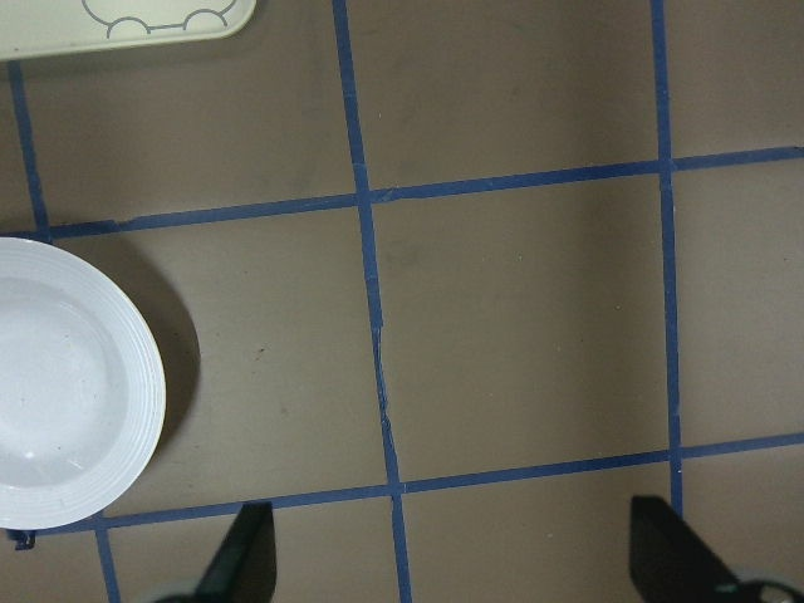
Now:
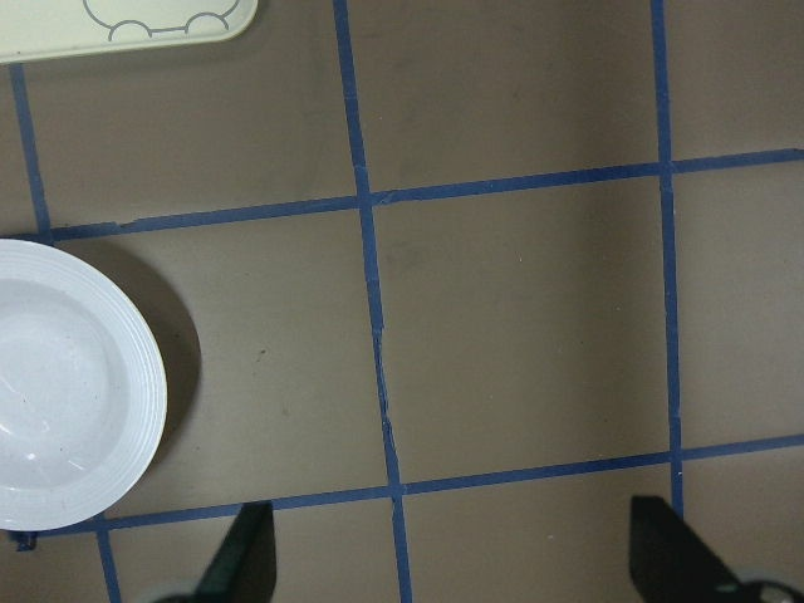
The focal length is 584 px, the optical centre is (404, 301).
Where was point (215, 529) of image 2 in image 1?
[214, 528]
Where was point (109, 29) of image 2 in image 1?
[107, 26]
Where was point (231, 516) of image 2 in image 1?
[231, 515]
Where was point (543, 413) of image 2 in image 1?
[542, 412]
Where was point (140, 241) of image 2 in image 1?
[138, 239]
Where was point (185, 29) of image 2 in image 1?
[183, 26]
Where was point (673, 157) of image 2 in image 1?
[673, 155]
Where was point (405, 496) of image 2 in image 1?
[404, 495]
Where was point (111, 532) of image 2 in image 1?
[110, 530]
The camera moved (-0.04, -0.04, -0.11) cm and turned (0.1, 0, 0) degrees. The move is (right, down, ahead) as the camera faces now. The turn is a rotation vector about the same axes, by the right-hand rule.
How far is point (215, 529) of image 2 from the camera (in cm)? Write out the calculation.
In image 1: (214, 528)
Lens distortion: small
Corrected for the turn = (214, 528) rotated by (-0.1, 0, 0) degrees = (214, 529)
Shift in x = 214 − 215 = -1 px, too small to triangulate
Estimated depth ≈ 48.5 cm
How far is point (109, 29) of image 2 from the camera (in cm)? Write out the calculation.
In image 1: (107, 26)
Lens distortion: small
Corrected for the turn = (107, 26) rotated by (-0.1, 0, 0) degrees = (107, 27)
Shift in x = 107 − 109 = -2 px, too small to triangulate
Estimated depth ≈ 42.4 cm
